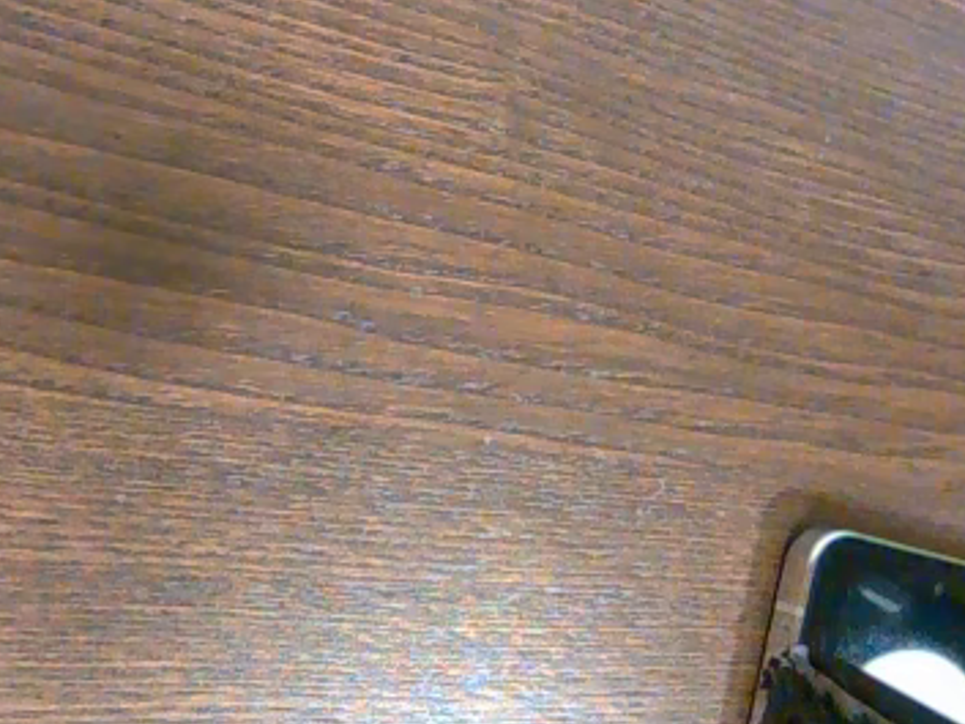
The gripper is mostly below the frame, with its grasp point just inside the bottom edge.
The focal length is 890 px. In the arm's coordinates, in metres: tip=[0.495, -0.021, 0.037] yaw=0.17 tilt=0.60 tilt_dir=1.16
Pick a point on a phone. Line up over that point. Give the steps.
Phone: pixel (922, 616)
Where the gripper would land: (259, 603)
Error right in the image ≈ 0.137 m
Error up in the image ≈ -0.011 m
Image right, in the arm's axes = (cos(yaw), sin(yaw)) = (cos(0.17), sin(0.17)) = (0.986, 0.169)
Image up, in the arm's axes = (-sin(yaw), cos(yaw)) = (-0.169, 0.986)
Move = error right * image right + error up * image up = 0.137 * (0.986, 0.169) + (-0.011) * (-0.169, 0.986) = (0.137, 0.012) m
Target = tip + move = (0.495, -0.021) + (0.137, 0.012) = (0.632, -0.009) m
Distance to move = sqrt(0.137^2 + 0.012^2) = 0.138 m
Lined up before moving (within 0.02 m)? 0.138 >= 0.02, so no
